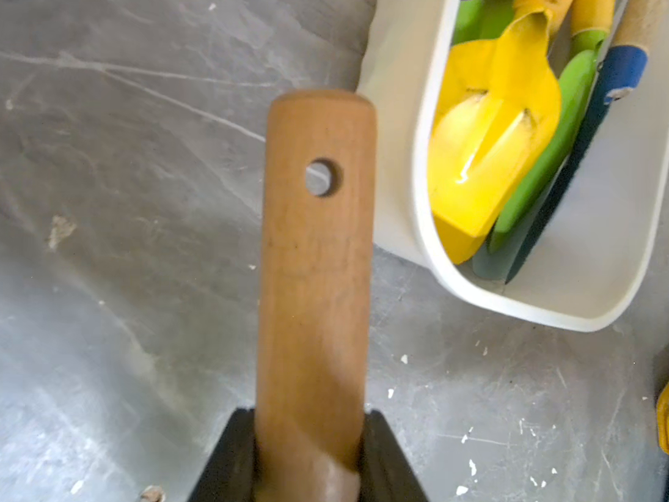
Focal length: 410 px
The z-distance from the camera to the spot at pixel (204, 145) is 15.5 cm.
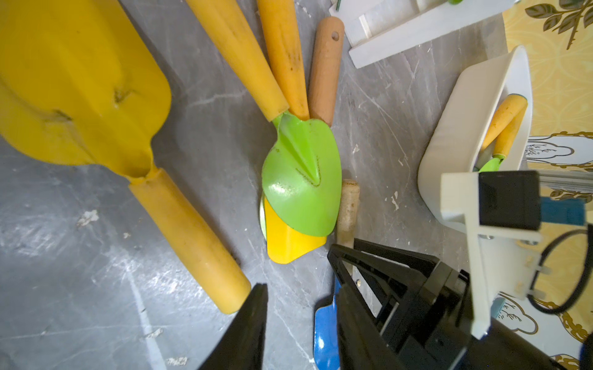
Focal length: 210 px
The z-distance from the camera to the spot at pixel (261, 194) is 16.8 cm.
